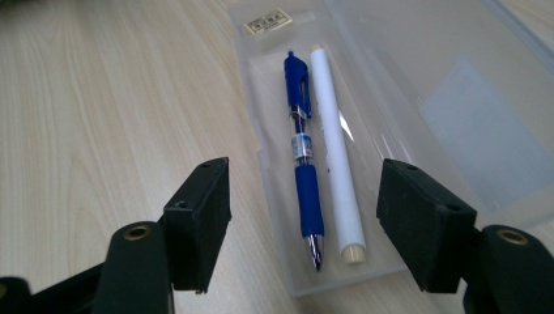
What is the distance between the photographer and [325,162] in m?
0.169

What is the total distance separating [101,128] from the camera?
0.202 metres

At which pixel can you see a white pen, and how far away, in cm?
(333, 148), 15.9 cm

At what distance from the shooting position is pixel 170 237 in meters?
0.069

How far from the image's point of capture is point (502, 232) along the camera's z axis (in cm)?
6.5

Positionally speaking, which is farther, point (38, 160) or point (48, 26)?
point (48, 26)

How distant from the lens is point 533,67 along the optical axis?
18.6 centimetres

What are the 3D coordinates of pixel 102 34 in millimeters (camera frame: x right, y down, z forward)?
(-158, -111, 256)

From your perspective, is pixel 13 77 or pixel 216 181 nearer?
pixel 216 181

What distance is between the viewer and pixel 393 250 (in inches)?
5.58

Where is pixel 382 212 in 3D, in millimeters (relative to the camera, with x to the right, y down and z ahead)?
(36, 19, 96)

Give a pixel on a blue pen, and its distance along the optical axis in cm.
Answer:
[301, 153], 16.0 cm

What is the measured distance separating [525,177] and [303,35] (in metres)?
0.179

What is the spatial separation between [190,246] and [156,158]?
13.0 cm

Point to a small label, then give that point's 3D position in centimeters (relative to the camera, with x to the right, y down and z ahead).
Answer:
[268,21], at (-0.6, -10.4, 21.7)

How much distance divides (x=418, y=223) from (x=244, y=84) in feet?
0.528

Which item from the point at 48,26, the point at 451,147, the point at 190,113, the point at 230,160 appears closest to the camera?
the point at 451,147

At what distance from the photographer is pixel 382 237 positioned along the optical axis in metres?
0.145

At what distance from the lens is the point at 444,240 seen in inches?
2.68

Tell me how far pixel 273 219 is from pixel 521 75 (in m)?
0.186
